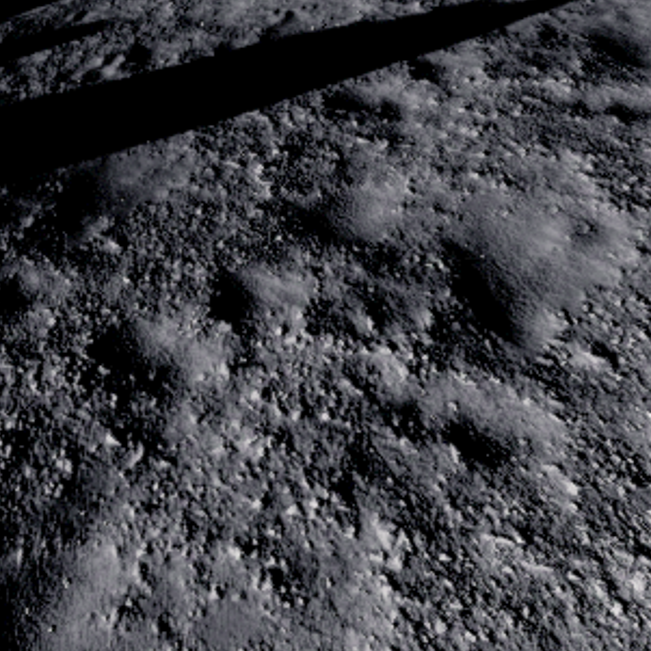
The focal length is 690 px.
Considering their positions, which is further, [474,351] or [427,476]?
[474,351]

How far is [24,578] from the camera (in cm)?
392

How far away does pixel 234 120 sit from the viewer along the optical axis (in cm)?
799

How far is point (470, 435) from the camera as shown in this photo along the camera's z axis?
437 cm

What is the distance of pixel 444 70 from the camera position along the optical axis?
8.13 metres

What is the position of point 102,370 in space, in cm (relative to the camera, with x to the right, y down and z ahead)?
(-173, 36, 516)

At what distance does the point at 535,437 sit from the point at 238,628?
2.10 metres

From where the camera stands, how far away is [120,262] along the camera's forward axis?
6145 mm

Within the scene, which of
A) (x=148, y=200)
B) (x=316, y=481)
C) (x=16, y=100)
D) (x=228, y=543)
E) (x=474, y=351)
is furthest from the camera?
(x=16, y=100)

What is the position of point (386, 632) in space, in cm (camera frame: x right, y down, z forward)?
(31, 160, 350)

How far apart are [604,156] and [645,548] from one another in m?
3.84

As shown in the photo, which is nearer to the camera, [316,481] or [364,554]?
[364,554]

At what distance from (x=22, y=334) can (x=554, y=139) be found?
5044 millimetres

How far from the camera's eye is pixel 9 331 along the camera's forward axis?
18.4 ft

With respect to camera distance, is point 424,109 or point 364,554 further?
point 424,109

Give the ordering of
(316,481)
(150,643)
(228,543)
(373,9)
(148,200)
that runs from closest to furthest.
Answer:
(150,643) → (228,543) → (316,481) → (148,200) → (373,9)

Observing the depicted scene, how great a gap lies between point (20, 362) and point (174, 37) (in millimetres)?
6551

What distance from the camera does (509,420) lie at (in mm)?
4428

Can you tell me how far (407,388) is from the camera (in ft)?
15.5

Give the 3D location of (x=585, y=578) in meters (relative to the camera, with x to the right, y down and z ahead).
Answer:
(1.33, 1.32, 3.62)

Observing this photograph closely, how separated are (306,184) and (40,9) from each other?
830 centimetres

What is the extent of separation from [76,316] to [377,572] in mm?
3367

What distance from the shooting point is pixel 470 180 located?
21.2 ft
